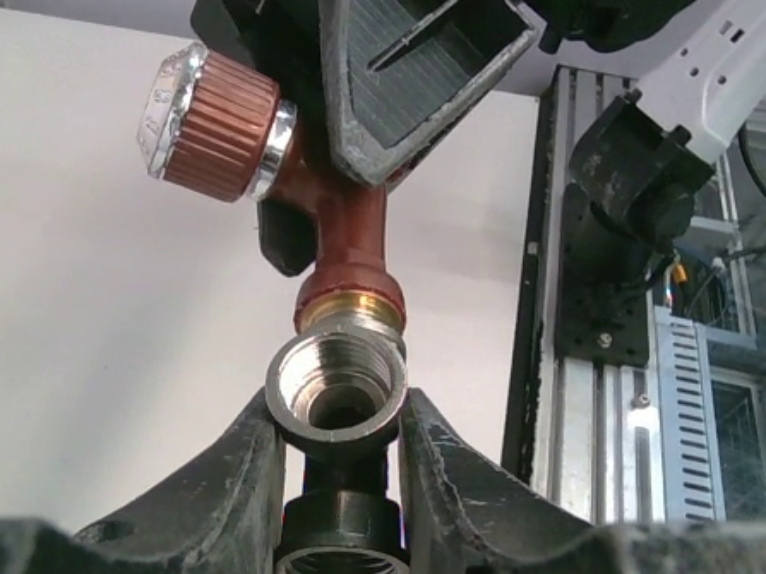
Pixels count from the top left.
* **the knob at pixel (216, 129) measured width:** 3.6 cm
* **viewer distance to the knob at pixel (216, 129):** 16.7 cm
